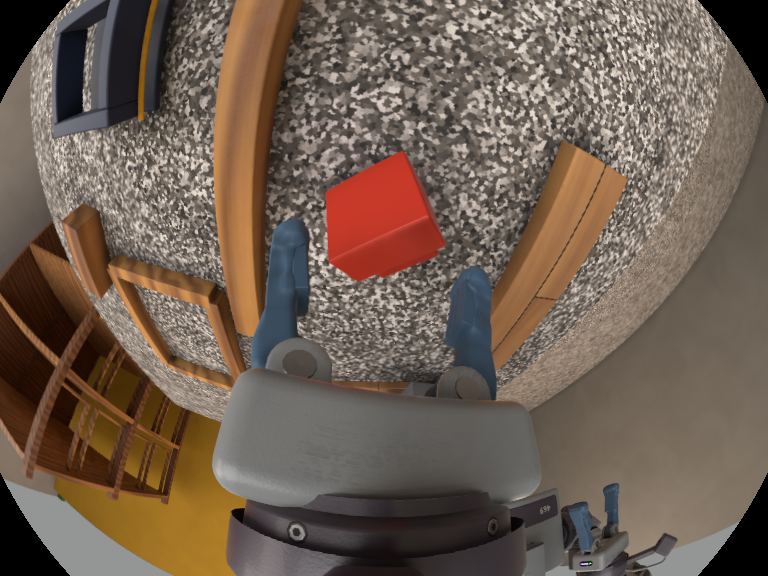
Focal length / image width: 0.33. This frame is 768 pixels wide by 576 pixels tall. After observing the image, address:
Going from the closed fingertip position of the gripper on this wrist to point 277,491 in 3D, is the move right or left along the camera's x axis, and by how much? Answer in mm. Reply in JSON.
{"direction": "left", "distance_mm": 18}

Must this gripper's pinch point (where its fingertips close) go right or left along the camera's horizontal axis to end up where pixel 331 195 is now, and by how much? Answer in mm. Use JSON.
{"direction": "left", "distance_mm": 39}

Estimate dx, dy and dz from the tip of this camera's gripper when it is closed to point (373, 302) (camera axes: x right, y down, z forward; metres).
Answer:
(-0.012, 0.030, 0.157)

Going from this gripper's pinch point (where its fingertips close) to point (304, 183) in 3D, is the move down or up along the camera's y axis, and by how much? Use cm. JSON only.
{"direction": "up", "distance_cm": 7.0}

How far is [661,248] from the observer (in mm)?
1014

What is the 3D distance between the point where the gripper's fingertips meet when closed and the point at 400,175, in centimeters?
6.3

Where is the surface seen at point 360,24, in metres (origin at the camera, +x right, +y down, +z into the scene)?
(-0.015, -0.172, 0.104)

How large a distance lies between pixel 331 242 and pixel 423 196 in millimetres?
62

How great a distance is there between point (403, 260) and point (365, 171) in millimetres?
69

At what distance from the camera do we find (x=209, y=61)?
0.107 meters

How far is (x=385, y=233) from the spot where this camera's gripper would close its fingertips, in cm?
2.2

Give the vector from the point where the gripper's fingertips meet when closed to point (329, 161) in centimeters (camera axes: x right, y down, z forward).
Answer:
(-4.2, -8.2, 5.4)

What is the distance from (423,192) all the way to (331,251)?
0.223 feet

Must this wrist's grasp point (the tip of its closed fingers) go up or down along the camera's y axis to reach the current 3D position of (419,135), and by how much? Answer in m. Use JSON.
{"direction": "up", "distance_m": 0.096}

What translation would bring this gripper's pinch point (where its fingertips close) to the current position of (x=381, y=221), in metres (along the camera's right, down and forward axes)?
(-0.002, -0.024, 0.020)

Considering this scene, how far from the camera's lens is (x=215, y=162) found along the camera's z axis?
0.142 metres

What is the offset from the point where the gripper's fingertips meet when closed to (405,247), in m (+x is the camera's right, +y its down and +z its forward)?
(0.012, -0.010, 0.027)

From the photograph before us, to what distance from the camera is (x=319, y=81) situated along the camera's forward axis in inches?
5.23

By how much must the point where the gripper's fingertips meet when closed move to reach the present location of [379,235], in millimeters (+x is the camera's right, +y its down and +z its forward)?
(-3, -15, 16)

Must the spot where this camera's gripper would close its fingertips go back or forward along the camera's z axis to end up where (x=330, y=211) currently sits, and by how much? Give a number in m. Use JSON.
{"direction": "forward", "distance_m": 0.045}
